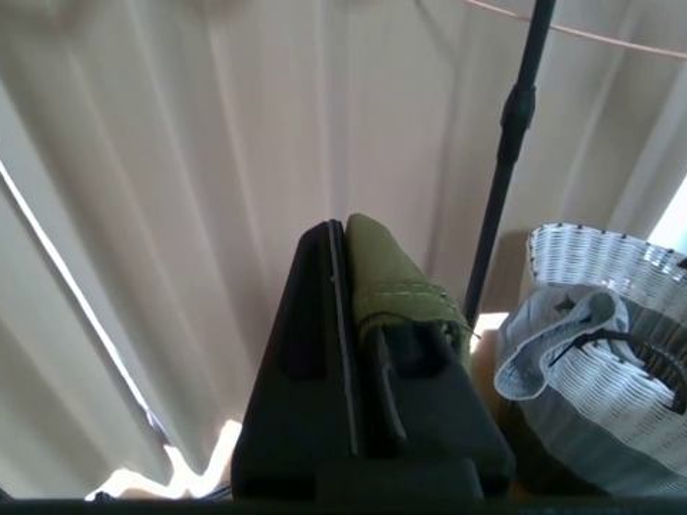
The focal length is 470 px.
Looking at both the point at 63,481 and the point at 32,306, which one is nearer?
the point at 32,306

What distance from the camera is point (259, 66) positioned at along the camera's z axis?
562 mm

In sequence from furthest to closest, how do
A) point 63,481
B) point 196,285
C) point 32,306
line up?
point 63,481
point 196,285
point 32,306

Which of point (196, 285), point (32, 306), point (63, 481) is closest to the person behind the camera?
point (32, 306)

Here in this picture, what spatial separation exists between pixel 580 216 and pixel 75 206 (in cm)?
104.5

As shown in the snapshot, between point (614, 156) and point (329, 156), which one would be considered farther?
point (614, 156)

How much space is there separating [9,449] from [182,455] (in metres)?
0.33

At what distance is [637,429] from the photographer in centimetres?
72.5

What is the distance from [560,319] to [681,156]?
73.1 centimetres

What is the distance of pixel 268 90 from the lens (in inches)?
23.00

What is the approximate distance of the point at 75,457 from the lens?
86.7 cm

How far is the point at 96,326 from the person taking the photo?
0.65 m

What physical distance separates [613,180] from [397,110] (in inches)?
24.63

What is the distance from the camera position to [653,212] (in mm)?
1265

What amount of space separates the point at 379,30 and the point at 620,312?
507mm

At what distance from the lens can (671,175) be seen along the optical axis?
118.0 centimetres

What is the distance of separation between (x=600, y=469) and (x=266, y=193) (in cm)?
72.9

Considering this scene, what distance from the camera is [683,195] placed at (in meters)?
1.25

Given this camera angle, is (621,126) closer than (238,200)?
No

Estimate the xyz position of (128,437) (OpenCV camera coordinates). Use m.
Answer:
(-0.413, 0.343, 0.855)

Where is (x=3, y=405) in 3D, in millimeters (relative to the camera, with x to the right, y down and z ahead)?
(-535, 233, 686)

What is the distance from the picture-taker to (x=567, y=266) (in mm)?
986

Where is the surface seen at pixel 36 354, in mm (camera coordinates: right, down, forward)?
(-483, 152, 690)
